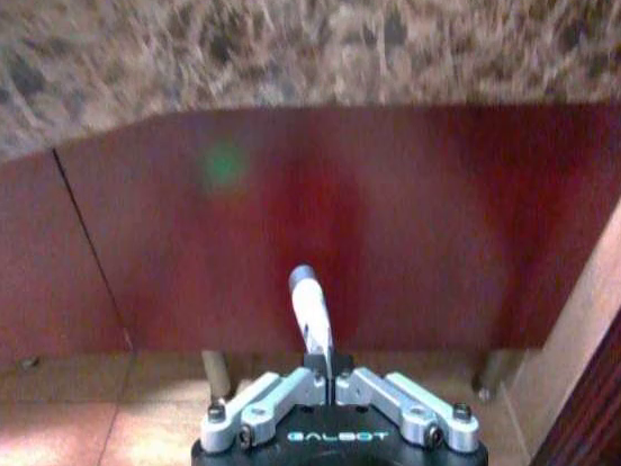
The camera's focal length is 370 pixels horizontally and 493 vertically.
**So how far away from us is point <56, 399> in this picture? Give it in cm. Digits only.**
77.0

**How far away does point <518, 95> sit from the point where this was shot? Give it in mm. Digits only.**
368

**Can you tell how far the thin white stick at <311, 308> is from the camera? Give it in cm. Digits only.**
24.5

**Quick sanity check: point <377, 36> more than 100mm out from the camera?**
yes

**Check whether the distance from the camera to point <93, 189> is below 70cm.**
yes

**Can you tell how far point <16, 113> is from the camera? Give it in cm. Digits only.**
34.6

